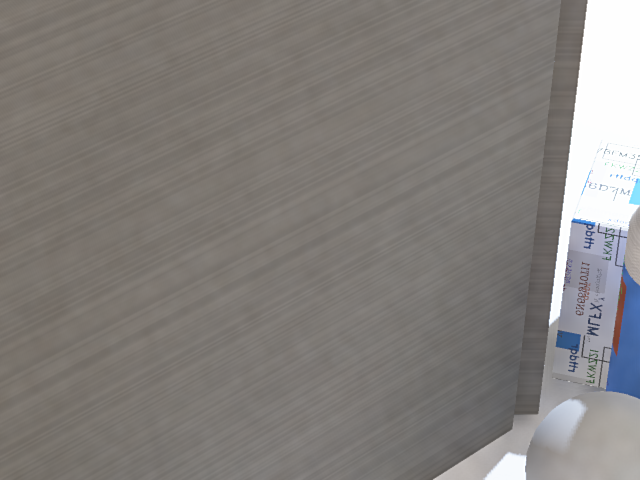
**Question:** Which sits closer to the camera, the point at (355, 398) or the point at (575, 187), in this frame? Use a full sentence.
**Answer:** Looking at the point at (355, 398) and the point at (575, 187), the camera sits closer to the point at (355, 398).

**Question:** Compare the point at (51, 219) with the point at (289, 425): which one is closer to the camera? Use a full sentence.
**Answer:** Comparing the point at (51, 219) and the point at (289, 425), the smaller distance from the camera belongs to the point at (51, 219).

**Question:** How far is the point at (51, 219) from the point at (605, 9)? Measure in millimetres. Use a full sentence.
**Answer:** The estimated distance from the point at (605, 9) to the point at (51, 219) is 591 millimeters.

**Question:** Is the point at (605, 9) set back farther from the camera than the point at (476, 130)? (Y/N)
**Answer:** Y

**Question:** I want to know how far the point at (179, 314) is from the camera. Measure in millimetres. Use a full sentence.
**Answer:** The range from the camera to the point at (179, 314) is 766 millimeters.

